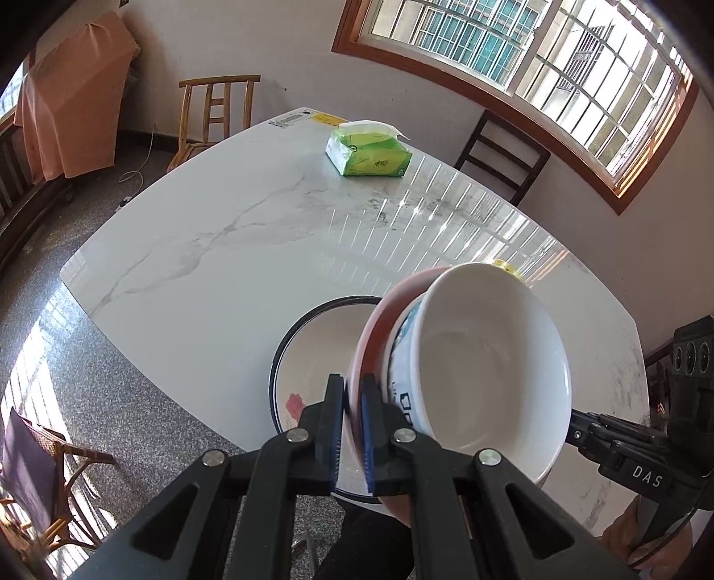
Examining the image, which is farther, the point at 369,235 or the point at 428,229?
the point at 428,229

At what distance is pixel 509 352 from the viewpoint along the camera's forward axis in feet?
0.491

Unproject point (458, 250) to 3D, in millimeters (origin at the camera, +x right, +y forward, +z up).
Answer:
(173, 417, 96)

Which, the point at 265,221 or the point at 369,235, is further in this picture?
the point at 369,235

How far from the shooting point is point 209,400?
0.219 m

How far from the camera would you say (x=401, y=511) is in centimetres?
8.7

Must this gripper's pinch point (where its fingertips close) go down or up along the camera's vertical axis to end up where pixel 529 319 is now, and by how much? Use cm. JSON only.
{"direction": "up", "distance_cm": 2.8}

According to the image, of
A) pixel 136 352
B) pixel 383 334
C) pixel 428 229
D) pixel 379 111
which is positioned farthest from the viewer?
pixel 379 111

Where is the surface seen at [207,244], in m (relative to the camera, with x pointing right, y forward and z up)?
(-0.182, 0.305, 0.081)

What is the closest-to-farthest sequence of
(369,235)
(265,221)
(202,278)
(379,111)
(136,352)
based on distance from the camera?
(136,352), (202,278), (265,221), (369,235), (379,111)

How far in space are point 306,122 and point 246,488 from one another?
0.709m

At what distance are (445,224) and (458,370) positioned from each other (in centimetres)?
36.5

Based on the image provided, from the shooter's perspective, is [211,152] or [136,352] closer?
[136,352]

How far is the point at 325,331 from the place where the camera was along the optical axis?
245mm

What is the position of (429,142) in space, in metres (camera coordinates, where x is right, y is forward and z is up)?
(0.337, 1.010, 0.730)

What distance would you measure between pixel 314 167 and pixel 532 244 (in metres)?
0.501

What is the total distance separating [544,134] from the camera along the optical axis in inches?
29.62

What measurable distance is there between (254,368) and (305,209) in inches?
9.41

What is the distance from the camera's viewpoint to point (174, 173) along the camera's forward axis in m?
0.362

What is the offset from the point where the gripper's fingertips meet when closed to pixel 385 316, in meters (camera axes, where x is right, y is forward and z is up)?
(0.015, -0.007, 0.031)

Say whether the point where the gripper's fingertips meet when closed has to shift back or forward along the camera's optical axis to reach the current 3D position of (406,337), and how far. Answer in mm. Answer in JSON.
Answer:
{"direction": "back", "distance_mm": 30}

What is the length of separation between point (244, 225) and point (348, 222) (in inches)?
5.81

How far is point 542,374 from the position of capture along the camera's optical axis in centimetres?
13.4

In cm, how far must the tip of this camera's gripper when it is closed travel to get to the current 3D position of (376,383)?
2.4

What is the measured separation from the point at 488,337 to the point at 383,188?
384mm

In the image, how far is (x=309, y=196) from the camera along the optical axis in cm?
39.3

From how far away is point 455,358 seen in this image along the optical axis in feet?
0.484
